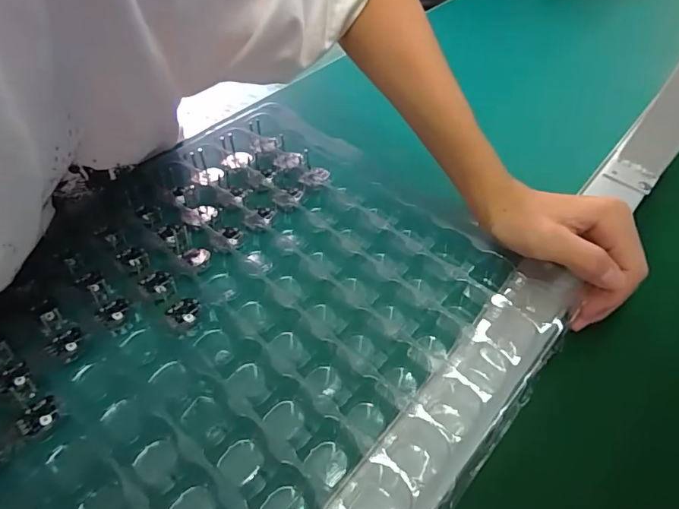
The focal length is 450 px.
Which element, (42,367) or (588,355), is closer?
(42,367)

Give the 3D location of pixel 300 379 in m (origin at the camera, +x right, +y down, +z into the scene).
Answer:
(-0.024, 0.074, 0.270)

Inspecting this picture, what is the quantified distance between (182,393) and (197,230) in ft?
0.414

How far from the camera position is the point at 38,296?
287 mm

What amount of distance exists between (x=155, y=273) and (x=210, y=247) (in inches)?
1.68

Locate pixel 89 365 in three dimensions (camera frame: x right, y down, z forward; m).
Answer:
(-0.148, 0.065, 0.262)

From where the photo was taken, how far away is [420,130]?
0.341 m

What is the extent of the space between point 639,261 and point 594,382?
544 millimetres

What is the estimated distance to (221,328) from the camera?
285 millimetres

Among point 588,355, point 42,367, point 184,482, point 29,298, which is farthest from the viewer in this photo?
point 588,355

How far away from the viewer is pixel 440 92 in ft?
1.026

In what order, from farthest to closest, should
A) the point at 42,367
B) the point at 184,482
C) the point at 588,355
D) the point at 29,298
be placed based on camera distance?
the point at 588,355, the point at 29,298, the point at 42,367, the point at 184,482

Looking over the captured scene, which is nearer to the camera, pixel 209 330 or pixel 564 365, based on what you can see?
pixel 209 330

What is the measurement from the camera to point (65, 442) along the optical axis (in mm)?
236

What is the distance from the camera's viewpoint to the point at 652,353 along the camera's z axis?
733 millimetres

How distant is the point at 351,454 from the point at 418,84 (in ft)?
0.785

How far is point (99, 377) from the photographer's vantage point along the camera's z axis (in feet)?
0.848

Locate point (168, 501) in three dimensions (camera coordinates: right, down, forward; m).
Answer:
(-0.084, 0.121, 0.221)

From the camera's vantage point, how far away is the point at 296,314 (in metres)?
0.296

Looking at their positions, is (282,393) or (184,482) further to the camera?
(282,393)

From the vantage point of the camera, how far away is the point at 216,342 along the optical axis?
27.9 cm

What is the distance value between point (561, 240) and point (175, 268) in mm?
248

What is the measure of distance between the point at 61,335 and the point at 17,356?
0.97 inches
